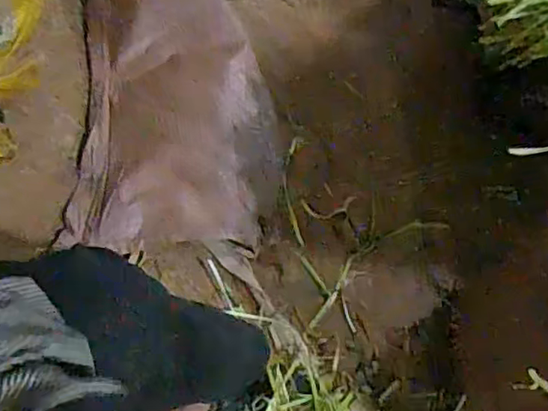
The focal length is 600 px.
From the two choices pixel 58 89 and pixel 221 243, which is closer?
pixel 221 243

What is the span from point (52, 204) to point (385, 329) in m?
0.55

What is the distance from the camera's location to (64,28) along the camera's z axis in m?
1.11

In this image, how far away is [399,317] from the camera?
91.6cm

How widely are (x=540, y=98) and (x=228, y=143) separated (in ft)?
1.64

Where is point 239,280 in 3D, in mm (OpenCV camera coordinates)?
(-52, 113, 905)

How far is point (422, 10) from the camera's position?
3.453 feet

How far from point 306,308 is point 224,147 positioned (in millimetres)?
311

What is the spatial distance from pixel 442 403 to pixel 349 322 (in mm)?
170

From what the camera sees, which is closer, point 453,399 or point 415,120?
point 453,399

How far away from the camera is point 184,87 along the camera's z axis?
3.548 feet

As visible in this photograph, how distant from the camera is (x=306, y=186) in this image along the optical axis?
1.03 m

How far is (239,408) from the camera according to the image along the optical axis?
72.7 centimetres

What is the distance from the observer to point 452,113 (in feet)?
3.44

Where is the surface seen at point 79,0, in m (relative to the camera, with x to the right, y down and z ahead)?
(-0.381, -0.402, 1.172)

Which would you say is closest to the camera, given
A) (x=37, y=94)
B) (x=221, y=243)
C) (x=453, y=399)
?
(x=453, y=399)

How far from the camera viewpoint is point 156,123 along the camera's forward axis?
1037mm

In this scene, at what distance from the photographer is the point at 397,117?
3.565ft

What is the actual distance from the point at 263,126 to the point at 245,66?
0.12 metres

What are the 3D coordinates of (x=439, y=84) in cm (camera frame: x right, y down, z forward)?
(28.0, -20.4, 104.1)

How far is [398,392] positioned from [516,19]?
1.878ft

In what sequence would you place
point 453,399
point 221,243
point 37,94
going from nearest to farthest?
point 453,399 → point 221,243 → point 37,94

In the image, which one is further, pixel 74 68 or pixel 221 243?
pixel 74 68
